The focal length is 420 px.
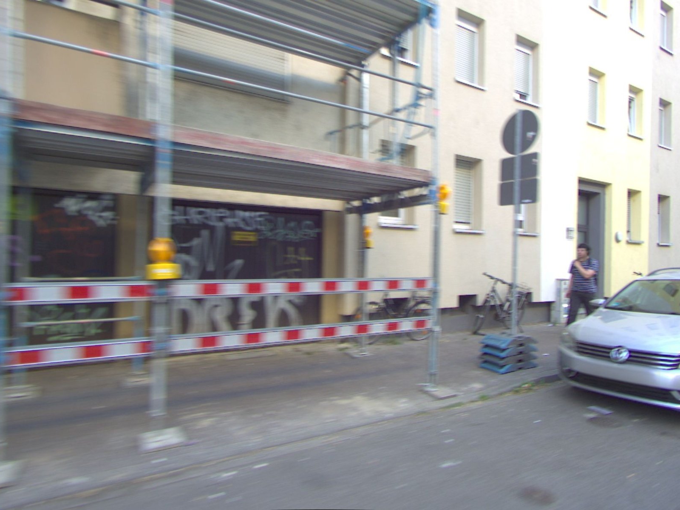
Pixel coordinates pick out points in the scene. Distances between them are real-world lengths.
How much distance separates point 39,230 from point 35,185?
0.51 metres

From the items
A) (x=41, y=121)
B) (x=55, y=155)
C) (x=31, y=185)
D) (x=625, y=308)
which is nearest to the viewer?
(x=41, y=121)

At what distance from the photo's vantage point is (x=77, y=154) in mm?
4117

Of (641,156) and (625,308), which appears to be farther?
(641,156)

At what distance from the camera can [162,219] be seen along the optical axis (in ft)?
18.3

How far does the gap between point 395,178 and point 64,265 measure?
4.14 meters

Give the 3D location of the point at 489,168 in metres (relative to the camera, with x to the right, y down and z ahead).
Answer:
(3.05, -1.71, 8.72)

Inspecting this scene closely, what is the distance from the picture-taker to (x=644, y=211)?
12393 mm

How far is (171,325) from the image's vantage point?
222 inches

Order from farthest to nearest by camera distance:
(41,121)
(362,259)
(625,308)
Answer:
(362,259) > (625,308) > (41,121)

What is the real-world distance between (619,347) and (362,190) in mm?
3549

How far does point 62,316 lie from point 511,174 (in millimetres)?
6187

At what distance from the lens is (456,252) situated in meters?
8.25

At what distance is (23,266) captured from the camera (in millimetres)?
4360

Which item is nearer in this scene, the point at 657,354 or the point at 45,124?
the point at 45,124

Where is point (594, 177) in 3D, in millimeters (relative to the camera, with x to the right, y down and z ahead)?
(6496, -1893, 10964)

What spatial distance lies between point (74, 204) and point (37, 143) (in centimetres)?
174

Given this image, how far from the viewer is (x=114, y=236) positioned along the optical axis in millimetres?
5218

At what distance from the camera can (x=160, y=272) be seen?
561 centimetres

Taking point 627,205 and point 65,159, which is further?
point 627,205

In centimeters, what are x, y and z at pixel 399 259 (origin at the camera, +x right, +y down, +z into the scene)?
(104, 9, 746)

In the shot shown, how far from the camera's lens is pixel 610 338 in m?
4.49

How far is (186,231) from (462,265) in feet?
17.2
